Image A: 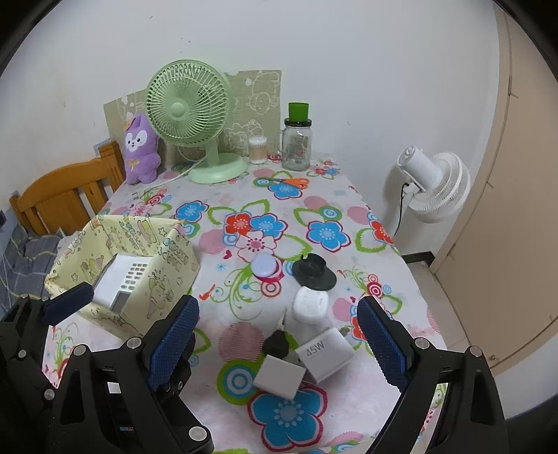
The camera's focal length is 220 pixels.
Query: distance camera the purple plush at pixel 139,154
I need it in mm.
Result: 497
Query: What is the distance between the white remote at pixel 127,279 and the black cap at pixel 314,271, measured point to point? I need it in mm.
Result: 281
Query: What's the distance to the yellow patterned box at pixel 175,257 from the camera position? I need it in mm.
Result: 247
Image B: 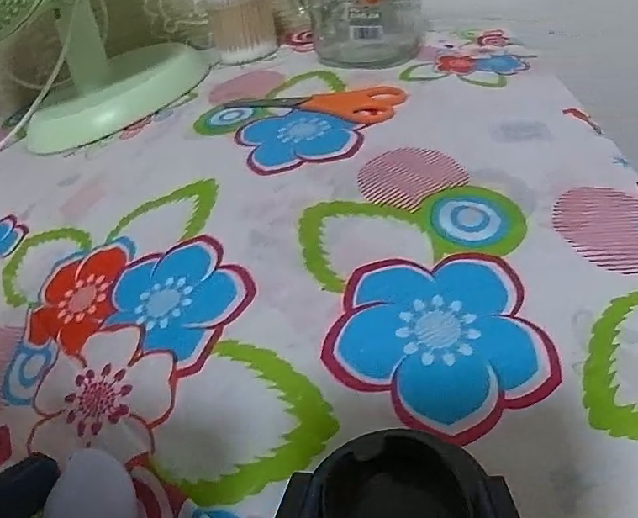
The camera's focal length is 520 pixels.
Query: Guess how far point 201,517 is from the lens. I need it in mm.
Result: 138
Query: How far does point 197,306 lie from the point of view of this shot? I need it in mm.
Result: 206
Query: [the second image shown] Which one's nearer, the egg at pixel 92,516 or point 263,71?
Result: egg at pixel 92,516
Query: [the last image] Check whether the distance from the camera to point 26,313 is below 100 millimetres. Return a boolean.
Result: False
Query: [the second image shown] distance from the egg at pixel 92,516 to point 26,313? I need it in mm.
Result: 133
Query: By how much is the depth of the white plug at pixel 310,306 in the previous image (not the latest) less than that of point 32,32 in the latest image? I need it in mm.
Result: 209
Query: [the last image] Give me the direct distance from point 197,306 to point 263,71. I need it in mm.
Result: 260
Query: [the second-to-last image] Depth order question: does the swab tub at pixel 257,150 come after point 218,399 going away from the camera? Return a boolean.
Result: True
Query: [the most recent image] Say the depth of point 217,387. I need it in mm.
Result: 173
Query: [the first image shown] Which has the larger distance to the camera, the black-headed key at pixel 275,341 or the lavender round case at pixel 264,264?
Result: lavender round case
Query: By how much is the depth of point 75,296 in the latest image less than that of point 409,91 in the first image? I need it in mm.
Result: 289
